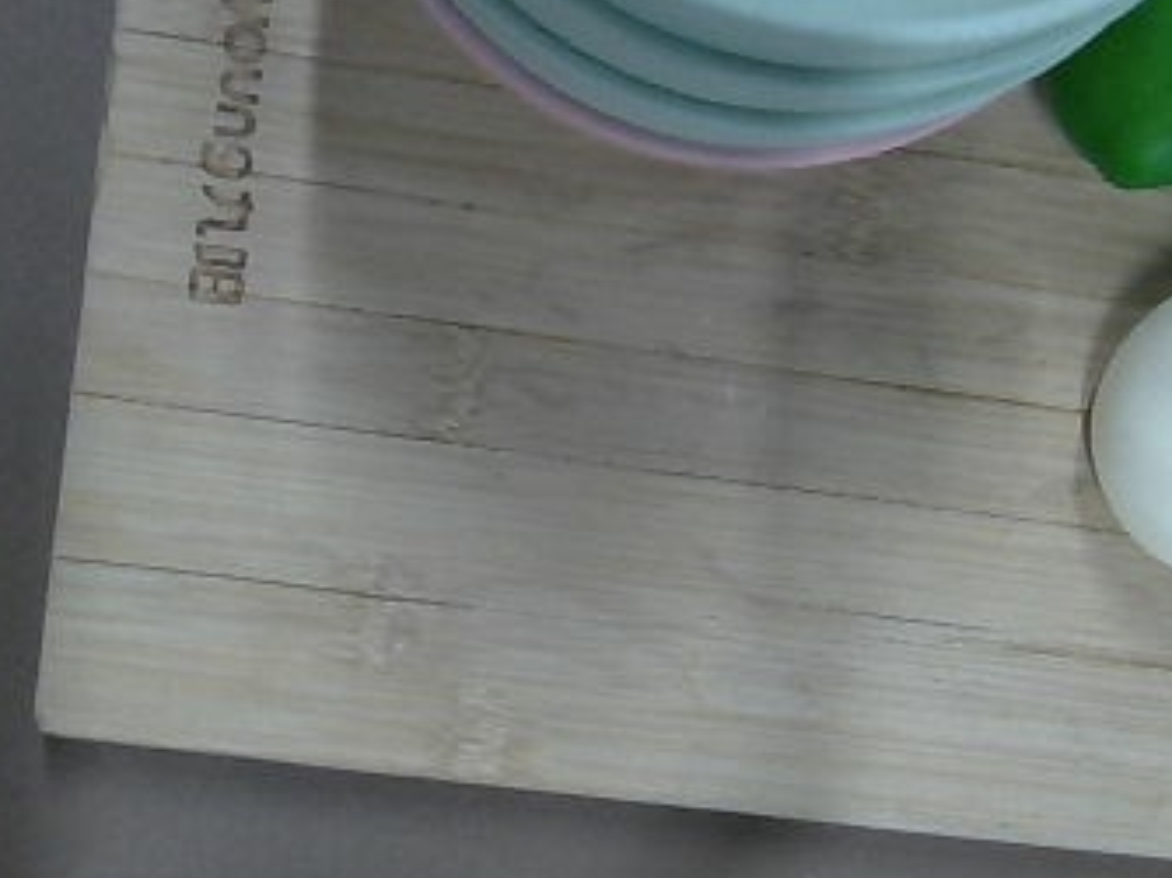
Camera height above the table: 12.4 inches.
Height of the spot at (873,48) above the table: 4.7 inches.
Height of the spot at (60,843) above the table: 0.0 inches.
